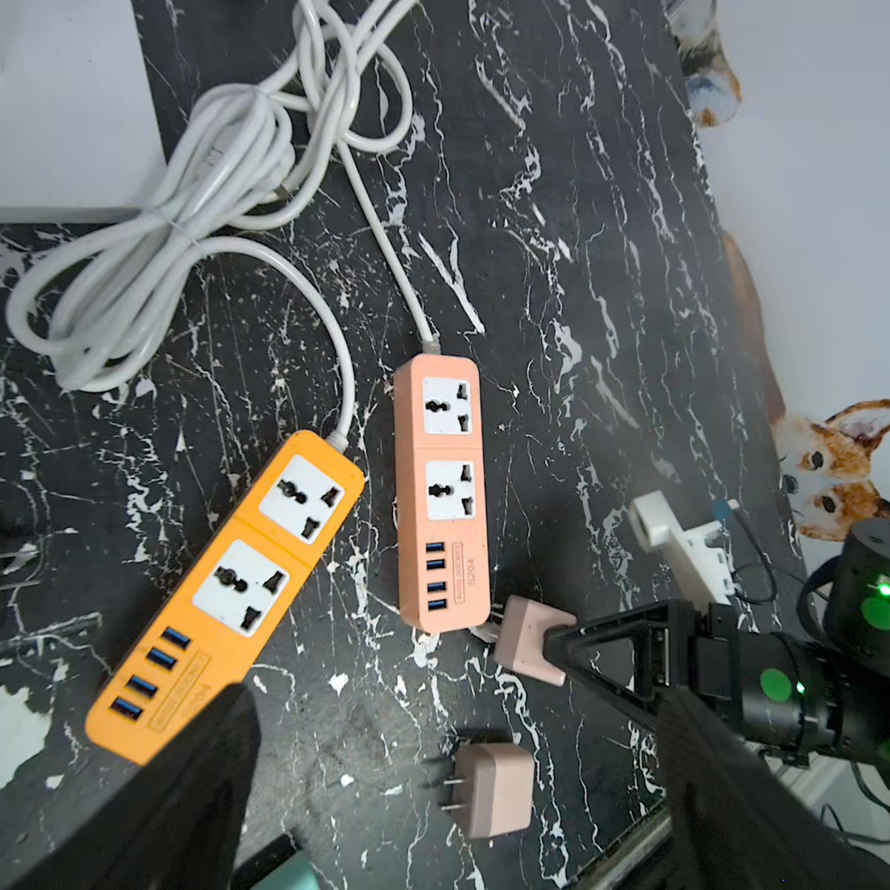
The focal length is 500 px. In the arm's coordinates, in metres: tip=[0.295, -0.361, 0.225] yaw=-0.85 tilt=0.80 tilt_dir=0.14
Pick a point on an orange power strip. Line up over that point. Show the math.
Orange power strip: pixel (229, 592)
Going straight down, the gripper lands at: (285, 603)
Error right in the image ≈ -0.025 m
Error up in the image ≈ 0.006 m
Image right, in the arm's axes = (cos(yaw), sin(yaw)) = (cos(-0.85), sin(-0.85)) = (0.660, -0.751)
Image up, in the arm's axes = (-sin(yaw), cos(yaw)) = (0.751, 0.660)
Move = error right × image right + error up × image up = -0.025 × (0.660, -0.751) + 0.006 × (0.751, 0.660) = (-0.012, 0.023) m
Goal = tip + move = (0.295, -0.361) + (-0.012, 0.023) = (0.283, -0.338) m
Length of the move = √((-0.012)² + 0.023²) = 0.026 m
Lined up before the move (within 0.02 m)? 0.026 ≥ 0.02, so no
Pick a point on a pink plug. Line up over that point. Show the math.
Pink plug: pixel (530, 640)
Going straight down, the gripper lands at: (285, 603)
Error right in the image ≈ 0.149 m
Error up in the image ≈ -0.030 m
Image right, in the arm's axes = (cos(yaw), sin(yaw)) = (cos(-0.85), sin(-0.85)) = (0.660, -0.751)
Image up, in the arm's axes = (-sin(yaw), cos(yaw)) = (0.751, 0.660)
Move = error right × image right + error up × image up = 0.149 × (0.660, -0.751) + (-0.030) × (0.751, 0.660) = (0.076, -0.132) m
Goal = tip + move = (0.295, -0.361) + (0.076, -0.132) = (0.371, -0.493) m
Length of the move = √(0.076² + (-0.132)²) = 0.152 m
Lined up before the move (within 0.02 m)? 0.152 ≥ 0.02, so no
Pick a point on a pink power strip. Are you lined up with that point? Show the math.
Pink power strip: pixel (440, 494)
Going straight down, the gripper lands at: (285, 603)
Error right in the image ≈ 0.088 m
Error up in the image ≈ 0.055 m
Image right, in the arm's axes = (cos(yaw), sin(yaw)) = (cos(-0.85), sin(-0.85)) = (0.660, -0.751)
Image up, in the arm's axes = (-sin(yaw), cos(yaw)) = (0.751, 0.660)
Move = error right × image right + error up × image up = 0.088 × (0.660, -0.751) + 0.055 × (0.751, 0.660) = (0.099, -0.030) m
Goal = tip + move = (0.295, -0.361) + (0.099, -0.030) = (0.394, -0.391) m
Length of the move = √(0.099² + (-0.030)²) = 0.103 m
Lined up (within 0.02 m)? 0.103 ≥ 0.02, so no
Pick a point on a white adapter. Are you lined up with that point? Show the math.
White adapter: pixel (495, 790)
Going straight down, the gripper lands at: (285, 603)
Error right in the image ≈ 0.128 m
Error up in the image ≈ -0.110 m
Image right, in the arm's axes = (cos(yaw), sin(yaw)) = (cos(-0.85), sin(-0.85)) = (0.660, -0.751)
Image up, in the arm's axes = (-sin(yaw), cos(yaw)) = (0.751, 0.660)
Move = error right × image right + error up × image up = 0.128 × (0.660, -0.751) + (-0.110) × (0.751, 0.660) = (0.002, -0.169) m
Goal = tip + move = (0.295, -0.361) + (0.002, -0.169) = (0.297, -0.530) m
Length of the move = √(0.002² + (-0.169)²) = 0.169 m
Lined up (within 0.02 m)? 0.169 ≥ 0.02, so no
